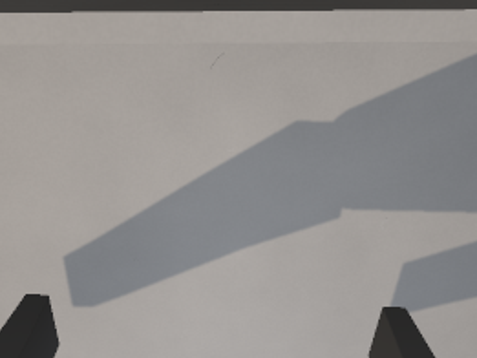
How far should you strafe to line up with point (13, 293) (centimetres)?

6.1 cm left

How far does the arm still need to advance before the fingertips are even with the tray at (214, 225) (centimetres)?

1.3 cm

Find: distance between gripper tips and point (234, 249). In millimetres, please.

22 mm

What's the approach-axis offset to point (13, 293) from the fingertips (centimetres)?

1.2 cm

